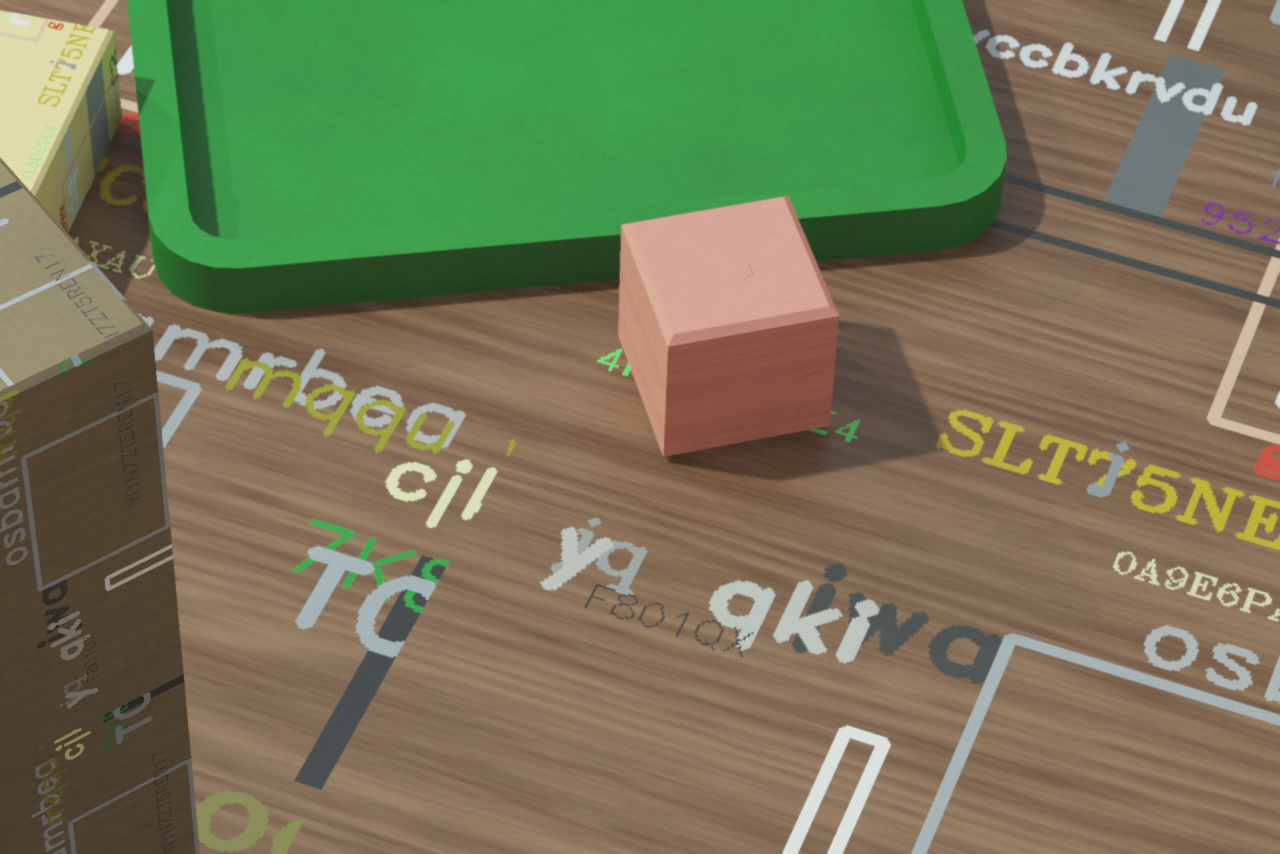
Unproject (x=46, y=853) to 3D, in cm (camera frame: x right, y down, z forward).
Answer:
(-7.4, 5.3, 51.1)

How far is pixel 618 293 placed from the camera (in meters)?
0.720

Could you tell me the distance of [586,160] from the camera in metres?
0.739

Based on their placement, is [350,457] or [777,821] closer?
[777,821]

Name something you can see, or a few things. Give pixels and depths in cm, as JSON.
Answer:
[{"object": "block", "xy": [727, 325], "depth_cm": 67.4}]

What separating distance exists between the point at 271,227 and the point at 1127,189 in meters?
0.154

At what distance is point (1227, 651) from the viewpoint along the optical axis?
0.668m

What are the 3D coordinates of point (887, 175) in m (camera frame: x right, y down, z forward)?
(0.045, -0.045, 0.738)

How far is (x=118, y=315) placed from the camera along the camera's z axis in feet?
1.511

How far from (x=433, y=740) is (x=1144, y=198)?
177 millimetres

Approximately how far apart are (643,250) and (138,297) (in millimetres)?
94

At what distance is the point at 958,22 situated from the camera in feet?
2.475

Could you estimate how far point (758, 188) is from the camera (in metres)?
0.735

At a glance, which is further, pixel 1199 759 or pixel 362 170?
pixel 362 170

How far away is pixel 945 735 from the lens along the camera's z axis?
654mm

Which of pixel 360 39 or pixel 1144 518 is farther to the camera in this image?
pixel 360 39

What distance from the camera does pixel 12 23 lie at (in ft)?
2.398
